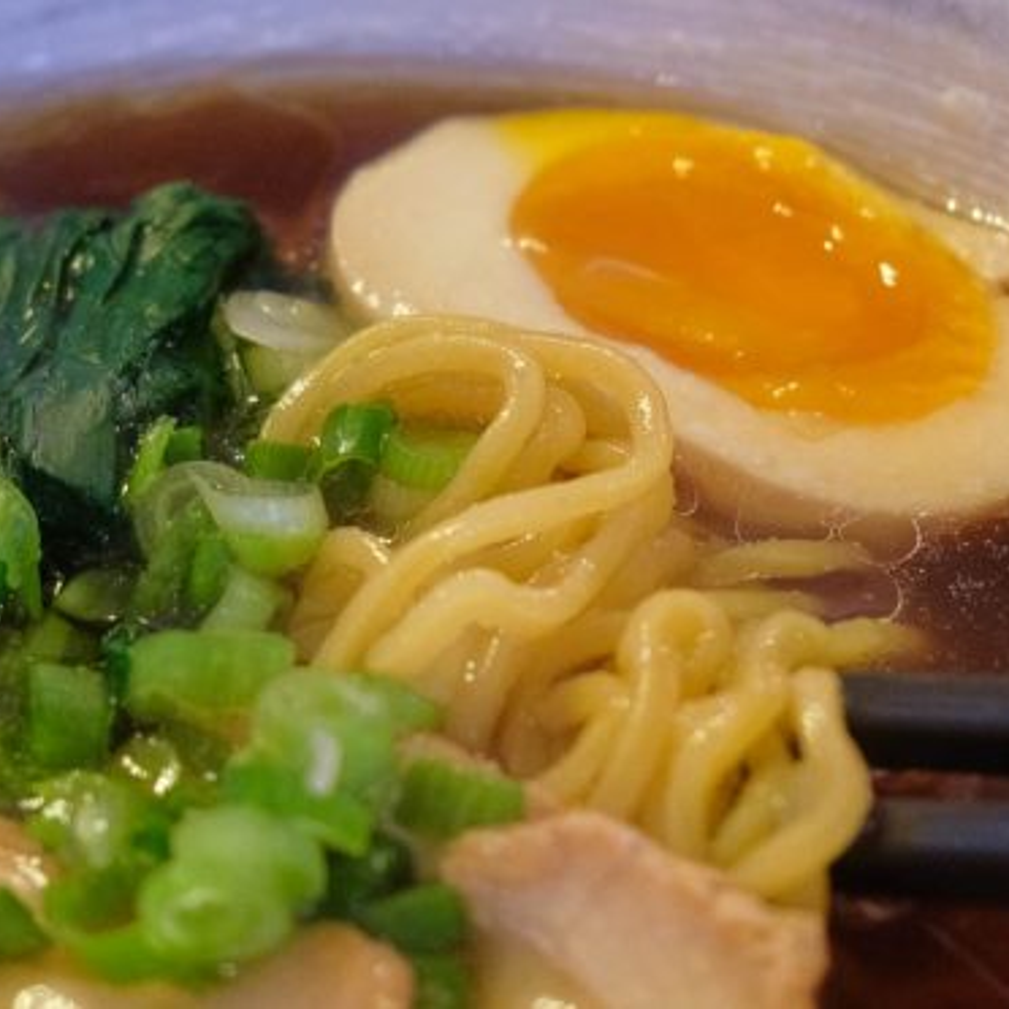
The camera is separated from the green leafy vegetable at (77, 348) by 8 inches.
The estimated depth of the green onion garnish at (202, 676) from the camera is 7 inches.
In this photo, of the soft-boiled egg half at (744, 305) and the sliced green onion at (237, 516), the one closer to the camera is the sliced green onion.
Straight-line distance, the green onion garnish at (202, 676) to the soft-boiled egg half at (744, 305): 2 inches.
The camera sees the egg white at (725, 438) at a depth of 8 inches.
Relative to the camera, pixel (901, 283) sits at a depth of 8 inches.
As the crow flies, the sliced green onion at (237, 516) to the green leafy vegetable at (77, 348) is 1 inch.
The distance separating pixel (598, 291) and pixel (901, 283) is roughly 1 inch.
